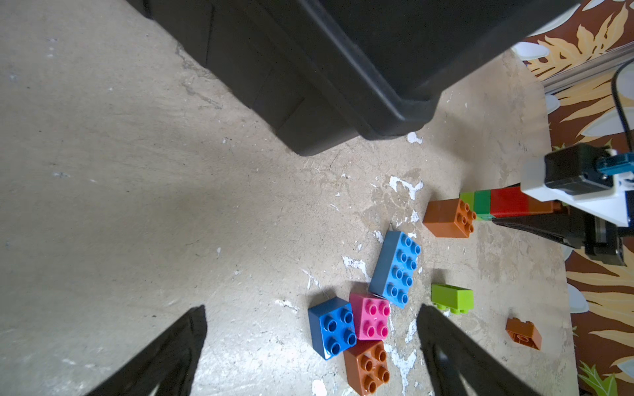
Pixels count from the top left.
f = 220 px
Camera distance of the spot at pixel (304, 326)?
Answer: 184mm.
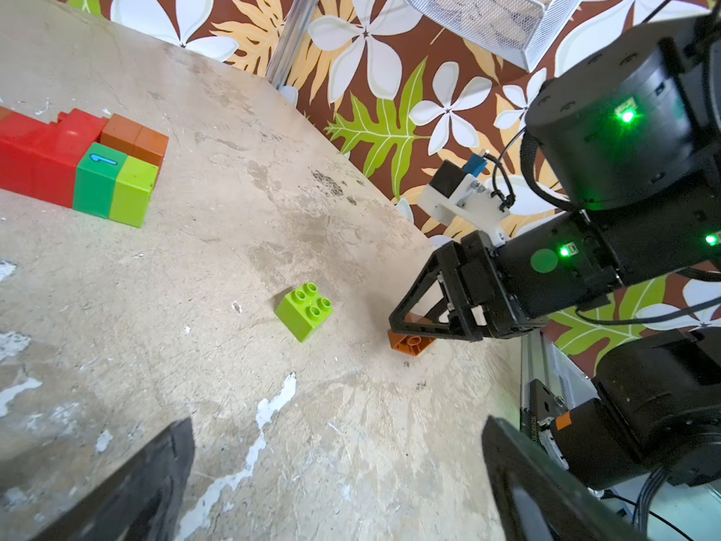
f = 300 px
Camera distance of the spot at pixel (485, 300)?
Answer: 211mm.
